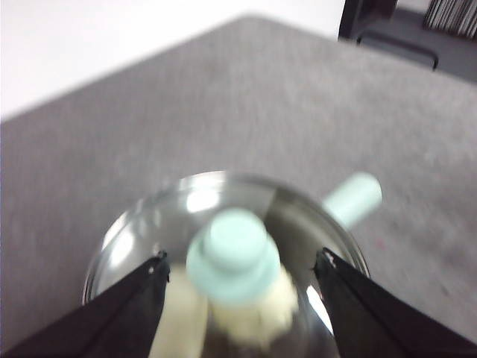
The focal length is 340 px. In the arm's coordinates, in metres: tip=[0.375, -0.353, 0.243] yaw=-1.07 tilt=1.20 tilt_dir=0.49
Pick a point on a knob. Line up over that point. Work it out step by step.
Knob: pixel (232, 253)
Where the gripper would land: (243, 309)
Offset right in the image: about -0.006 m
Offset up in the image: about 0.015 m
Image right, in the arm's axes = (cos(yaw), sin(yaw)) = (cos(-1.07), sin(-1.07)) = (0.480, -0.877)
Image up, in the arm's axes = (-sin(yaw), cos(yaw)) = (0.877, 0.480)
Move = offset right * image right + offset up * image up = -0.006 * (0.480, -0.877) + 0.015 * (0.877, 0.480) = (0.010, 0.012) m
New position = tip + move = (0.375, -0.353) + (0.010, 0.012) = (0.385, -0.341) m
Length of the move = sqrt(0.010^2 + 0.012^2) = 0.016 m
Lined up before moving (within 0.02 m)? 0.016 < 0.02, so yes
